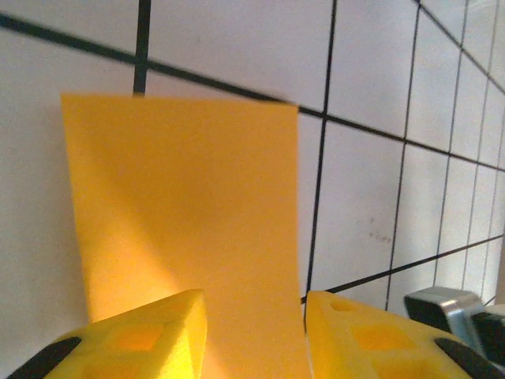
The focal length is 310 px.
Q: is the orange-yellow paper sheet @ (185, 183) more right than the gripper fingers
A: no
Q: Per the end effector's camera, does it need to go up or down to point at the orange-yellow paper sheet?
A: up
